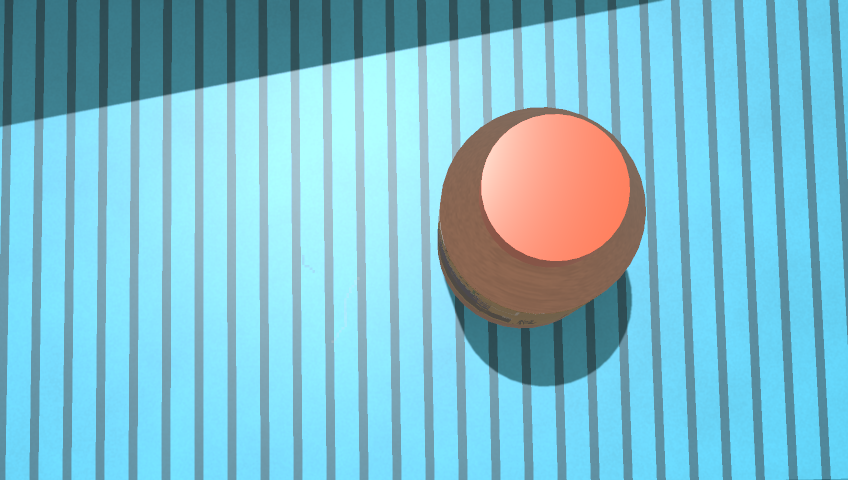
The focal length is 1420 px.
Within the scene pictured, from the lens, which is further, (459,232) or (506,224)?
(459,232)

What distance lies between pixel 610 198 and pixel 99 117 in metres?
0.164

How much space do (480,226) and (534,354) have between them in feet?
0.286

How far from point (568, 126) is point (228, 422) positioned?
14.1cm

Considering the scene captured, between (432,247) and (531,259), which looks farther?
(432,247)

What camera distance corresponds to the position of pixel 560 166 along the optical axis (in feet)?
0.940

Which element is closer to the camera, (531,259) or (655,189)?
(531,259)

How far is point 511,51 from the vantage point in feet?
1.279

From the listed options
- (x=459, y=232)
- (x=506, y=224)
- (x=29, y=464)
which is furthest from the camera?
(x=29, y=464)

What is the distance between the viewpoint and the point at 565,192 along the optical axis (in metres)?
0.286

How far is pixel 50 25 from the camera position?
0.391 metres

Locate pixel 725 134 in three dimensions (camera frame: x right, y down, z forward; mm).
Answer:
(82, -29, 387)

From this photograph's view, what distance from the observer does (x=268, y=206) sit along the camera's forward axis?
0.385 m

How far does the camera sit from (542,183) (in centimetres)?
28.6

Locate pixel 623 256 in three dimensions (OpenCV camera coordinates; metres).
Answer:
(0.044, 0.004, 0.310)

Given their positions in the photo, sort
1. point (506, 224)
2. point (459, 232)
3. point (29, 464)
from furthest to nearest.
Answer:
point (29, 464)
point (459, 232)
point (506, 224)

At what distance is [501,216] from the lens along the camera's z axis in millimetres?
285

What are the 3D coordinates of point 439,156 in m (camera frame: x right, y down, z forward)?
(0.004, -0.023, 0.386)

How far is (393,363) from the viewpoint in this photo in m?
0.380

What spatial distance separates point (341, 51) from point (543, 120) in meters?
0.116

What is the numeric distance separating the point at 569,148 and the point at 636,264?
0.338ft

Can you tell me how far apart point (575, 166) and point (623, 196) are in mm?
11

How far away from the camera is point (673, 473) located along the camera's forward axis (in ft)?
1.235
